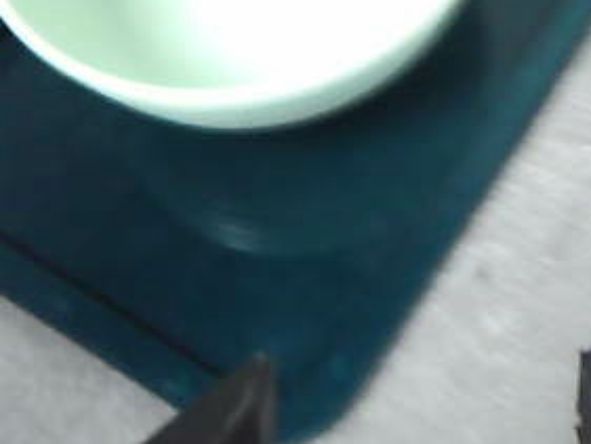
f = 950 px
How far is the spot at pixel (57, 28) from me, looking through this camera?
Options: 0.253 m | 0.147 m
0.253 m
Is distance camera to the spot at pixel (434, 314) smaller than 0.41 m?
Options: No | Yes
Yes
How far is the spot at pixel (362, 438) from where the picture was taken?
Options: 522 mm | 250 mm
250 mm
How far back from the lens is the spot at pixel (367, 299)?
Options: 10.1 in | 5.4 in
10.1 in
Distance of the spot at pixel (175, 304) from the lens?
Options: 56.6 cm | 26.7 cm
26.7 cm
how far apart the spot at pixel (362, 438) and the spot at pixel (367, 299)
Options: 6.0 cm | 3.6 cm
3.6 cm
